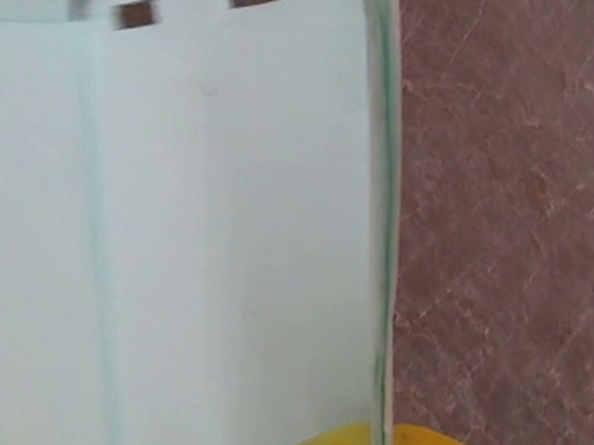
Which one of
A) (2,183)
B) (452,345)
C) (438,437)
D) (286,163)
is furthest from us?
(452,345)

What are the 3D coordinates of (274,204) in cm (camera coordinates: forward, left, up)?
(18.2, 0.6, 0.5)

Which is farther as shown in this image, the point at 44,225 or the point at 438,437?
the point at 44,225

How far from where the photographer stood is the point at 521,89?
0.208 metres

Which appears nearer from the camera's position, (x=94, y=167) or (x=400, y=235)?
(x=94, y=167)

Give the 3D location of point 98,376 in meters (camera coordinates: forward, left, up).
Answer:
(0.174, 0.049, -0.039)

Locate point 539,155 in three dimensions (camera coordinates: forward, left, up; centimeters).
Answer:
(21.4, -8.2, 2.3)

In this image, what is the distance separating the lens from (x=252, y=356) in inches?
7.29

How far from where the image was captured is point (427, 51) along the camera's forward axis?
0.194 m

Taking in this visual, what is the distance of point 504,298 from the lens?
0.219 metres

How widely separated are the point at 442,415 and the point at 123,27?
0.154 m

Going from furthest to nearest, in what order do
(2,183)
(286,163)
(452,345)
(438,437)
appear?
(452,345) > (286,163) > (2,183) > (438,437)

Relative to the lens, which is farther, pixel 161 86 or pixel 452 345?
pixel 452 345

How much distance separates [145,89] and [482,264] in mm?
119

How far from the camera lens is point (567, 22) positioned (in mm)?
209

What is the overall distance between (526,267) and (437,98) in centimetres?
6.8

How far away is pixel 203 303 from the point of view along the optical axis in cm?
18.0

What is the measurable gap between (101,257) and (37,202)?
0.020 m

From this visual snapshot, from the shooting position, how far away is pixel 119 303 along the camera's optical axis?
173 mm

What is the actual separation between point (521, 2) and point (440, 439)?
0.164 metres

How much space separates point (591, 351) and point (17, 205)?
19.8cm

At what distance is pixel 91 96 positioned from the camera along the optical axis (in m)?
0.164

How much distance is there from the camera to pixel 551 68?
0.210m
